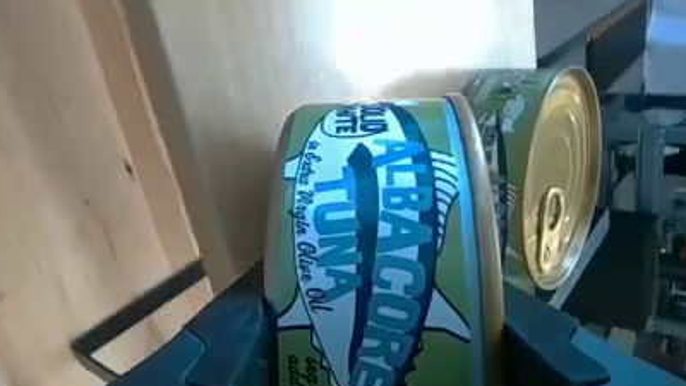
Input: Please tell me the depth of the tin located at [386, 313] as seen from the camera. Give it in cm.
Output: 7.5 cm
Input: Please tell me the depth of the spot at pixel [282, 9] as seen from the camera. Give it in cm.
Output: 14.2 cm
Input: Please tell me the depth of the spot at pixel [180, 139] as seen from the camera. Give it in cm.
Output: 12.7 cm
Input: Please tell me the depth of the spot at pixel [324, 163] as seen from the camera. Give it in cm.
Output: 8.4 cm
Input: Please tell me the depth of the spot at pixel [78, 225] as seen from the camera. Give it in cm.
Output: 25.3 cm
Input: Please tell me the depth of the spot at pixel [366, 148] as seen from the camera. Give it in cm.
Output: 8.5 cm
